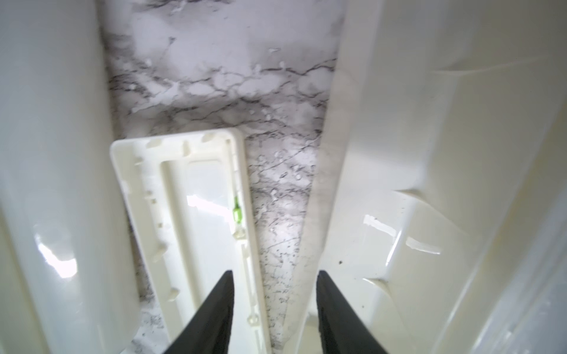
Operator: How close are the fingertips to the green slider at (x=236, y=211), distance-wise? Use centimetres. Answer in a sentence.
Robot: From the end effector fingertips to the green slider at (x=236, y=211) it is 9.3 cm.
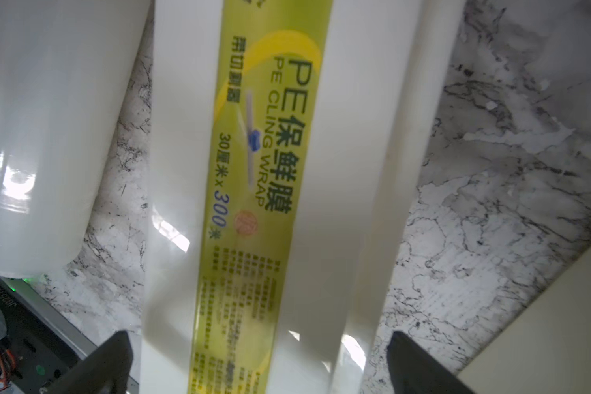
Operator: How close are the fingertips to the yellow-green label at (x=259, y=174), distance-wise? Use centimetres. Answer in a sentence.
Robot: From the end effector fingertips to the yellow-green label at (x=259, y=174) it is 6.0 cm.
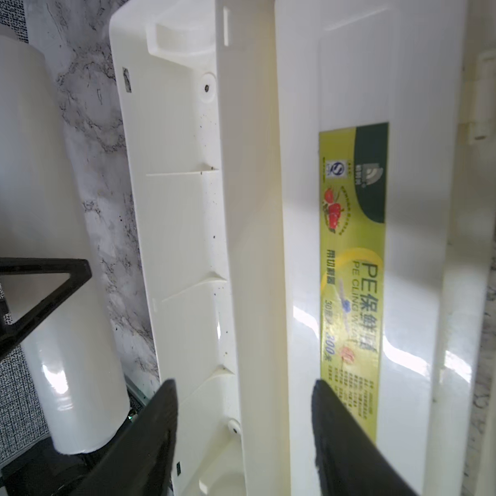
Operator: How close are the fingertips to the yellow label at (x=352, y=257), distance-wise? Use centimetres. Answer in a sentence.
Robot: From the end effector fingertips to the yellow label at (x=352, y=257) it is 7.7 cm.
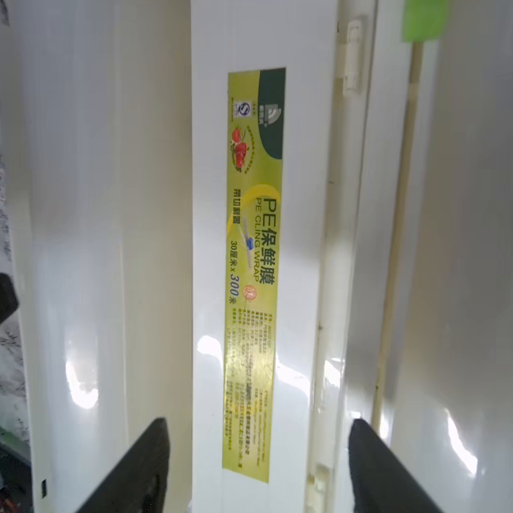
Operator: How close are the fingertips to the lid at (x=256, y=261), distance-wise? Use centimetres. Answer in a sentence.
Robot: From the end effector fingertips to the lid at (x=256, y=261) it is 6.1 cm.
